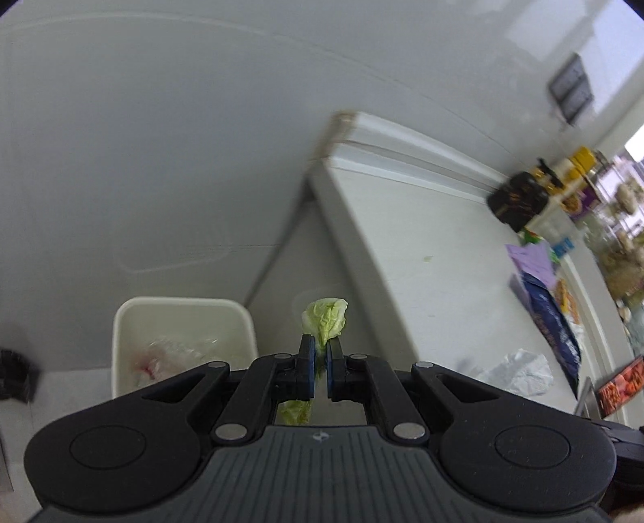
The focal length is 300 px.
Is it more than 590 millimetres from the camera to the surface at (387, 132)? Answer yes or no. No.
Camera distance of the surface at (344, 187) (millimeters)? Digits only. 295
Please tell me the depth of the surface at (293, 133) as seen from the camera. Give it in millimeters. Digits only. 284
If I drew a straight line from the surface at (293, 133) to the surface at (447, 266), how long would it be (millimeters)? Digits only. 216
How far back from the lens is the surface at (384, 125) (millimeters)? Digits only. 301
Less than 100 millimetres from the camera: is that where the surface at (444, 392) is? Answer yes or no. Yes.
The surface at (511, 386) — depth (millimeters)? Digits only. 157
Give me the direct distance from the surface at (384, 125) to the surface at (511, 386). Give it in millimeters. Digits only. 279
